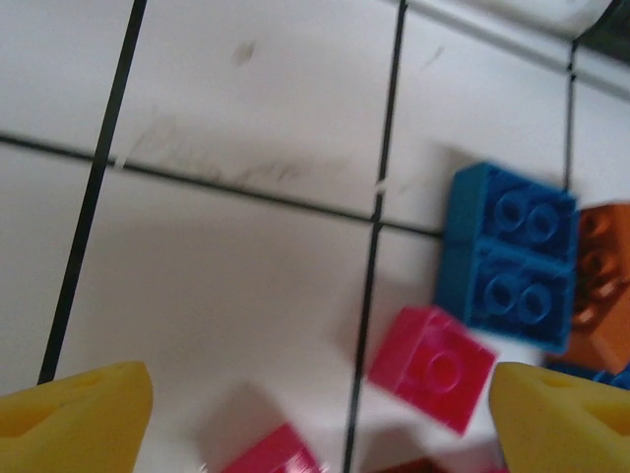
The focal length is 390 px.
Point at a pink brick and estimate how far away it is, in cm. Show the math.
Location: (433, 368)
Opposite edges: (411, 406), (460, 323)
Size in pixels = √((460 − 411)² + (406 − 323)²) = 96 px
Physical size ≈ 3.2 cm
Distance from the camera = focal length × physical size ÷ size in pixels = 390 × 3.2 ÷ 96 = 13.0 cm
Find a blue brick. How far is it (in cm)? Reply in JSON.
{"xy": [512, 256], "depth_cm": 14.3}
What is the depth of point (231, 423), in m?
0.128
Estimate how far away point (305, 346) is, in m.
0.139
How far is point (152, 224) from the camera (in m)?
0.127
